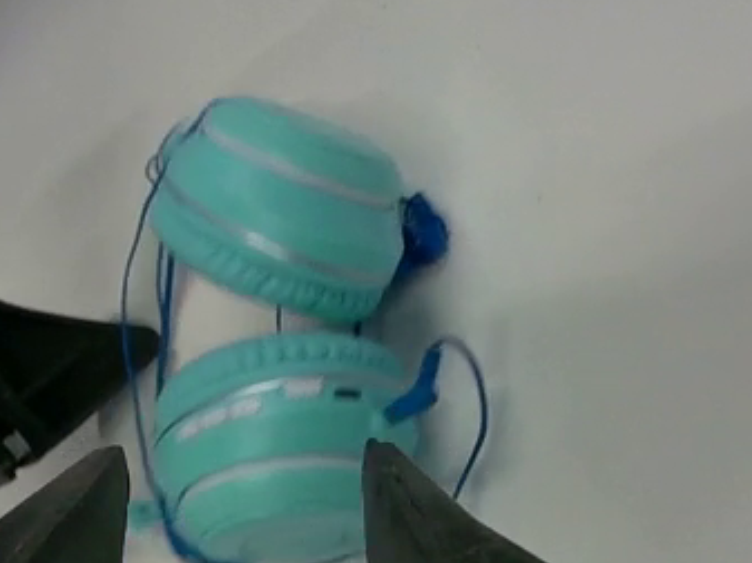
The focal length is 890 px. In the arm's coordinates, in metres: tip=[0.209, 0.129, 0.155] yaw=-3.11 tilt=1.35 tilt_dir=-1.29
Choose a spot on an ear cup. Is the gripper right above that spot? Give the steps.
Ear cup: pixel (266, 421)
Where the gripper would land: (628, 545)
Offset right in the image ~ -0.066 m
Offset up in the image ~ 0.035 m
Image right, in the arm's axes = (cos(yaw), sin(yaw)) = (cos(-3.11), sin(-3.11)) = (-1.000, -0.032)
Image up, in the arm's axes = (-sin(yaw), cos(yaw)) = (0.032, -1.000)
Move = offset right * image right + offset up * image up = -0.066 * (-1.000, -0.032) + 0.035 * (0.032, -1.000) = (0.067, -0.033) m
Goal = tip + move = (0.209, 0.129) + (0.067, -0.033) = (0.276, 0.096) m
Length of the move = sqrt(0.067**2 + (-0.033)**2) = 0.075 m
Lined up (within 0.02 m)? 0.075 >= 0.02, so no
